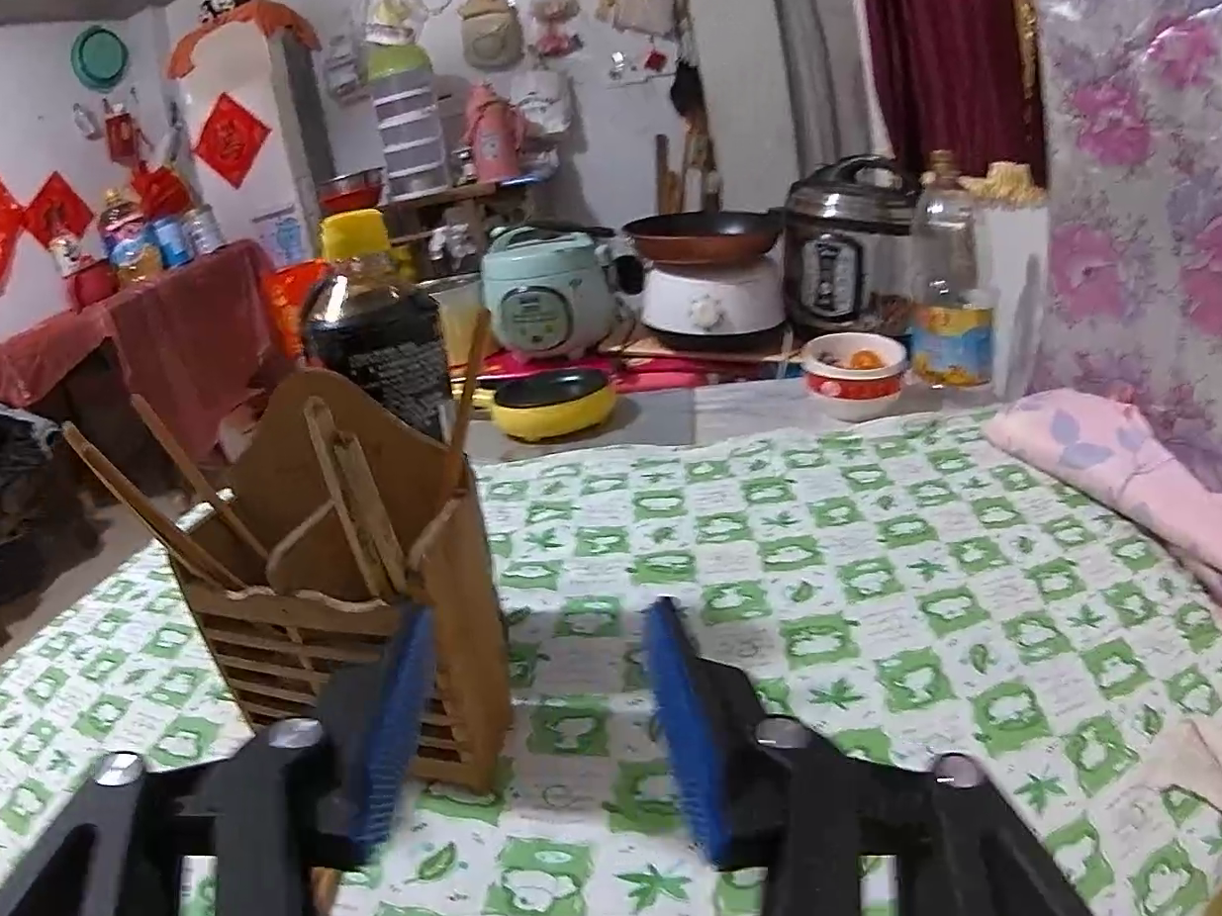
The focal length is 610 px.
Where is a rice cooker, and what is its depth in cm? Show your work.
Pixel: (546, 287)
Opposite edges: (484, 295), (611, 290)
Apparent span = √((611 − 484)² + (295 − 290)²) = 127 px
True span ≈ 20.4 cm
Depth = focal length × true span ÷ apparent span = 610 × 20.4 ÷ 127 = 98.0 cm
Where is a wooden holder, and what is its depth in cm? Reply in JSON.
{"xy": [277, 649], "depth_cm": 25.5}
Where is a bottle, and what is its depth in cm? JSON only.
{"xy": [370, 327], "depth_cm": 27.1}
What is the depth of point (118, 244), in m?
1.44
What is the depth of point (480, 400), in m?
0.78
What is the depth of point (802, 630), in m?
0.33
